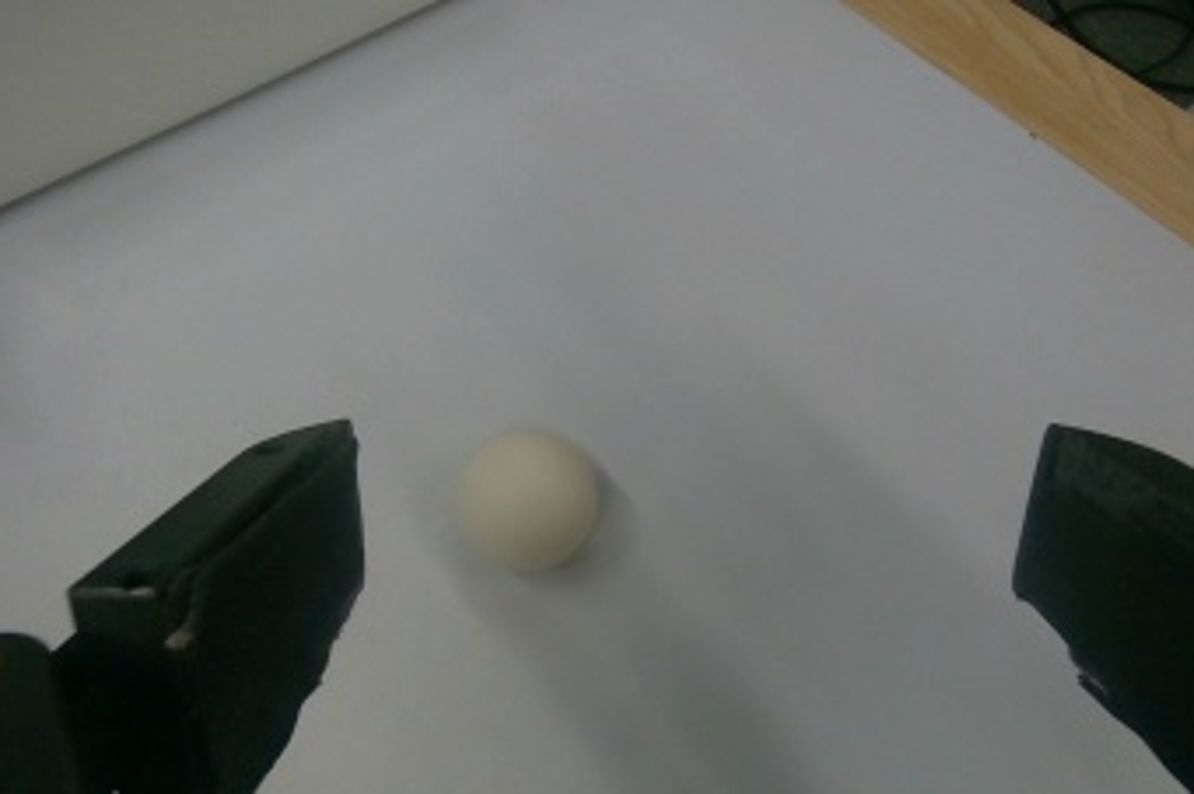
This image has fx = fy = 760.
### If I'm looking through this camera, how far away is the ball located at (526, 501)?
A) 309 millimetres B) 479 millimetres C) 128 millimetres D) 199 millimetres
D)

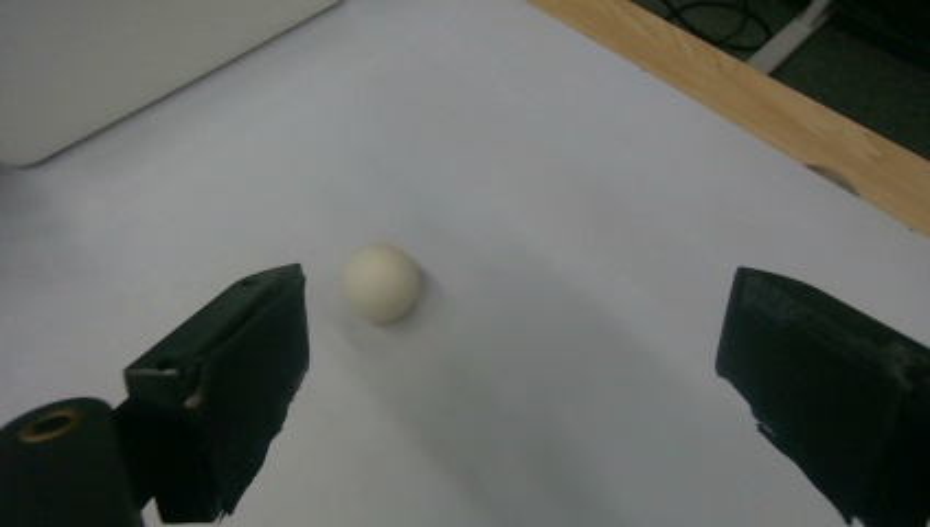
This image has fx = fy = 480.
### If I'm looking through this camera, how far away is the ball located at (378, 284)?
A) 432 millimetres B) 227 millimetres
B)

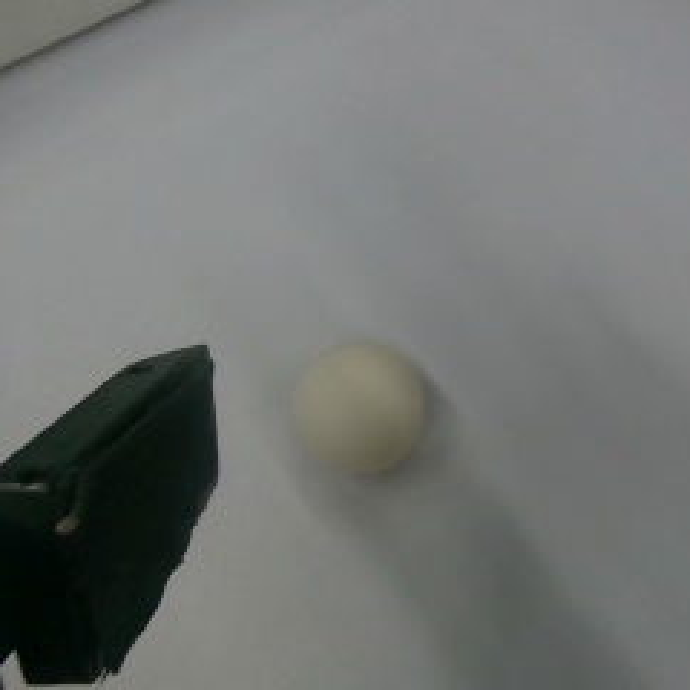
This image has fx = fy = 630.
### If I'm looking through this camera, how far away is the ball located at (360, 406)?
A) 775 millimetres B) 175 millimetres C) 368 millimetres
B)

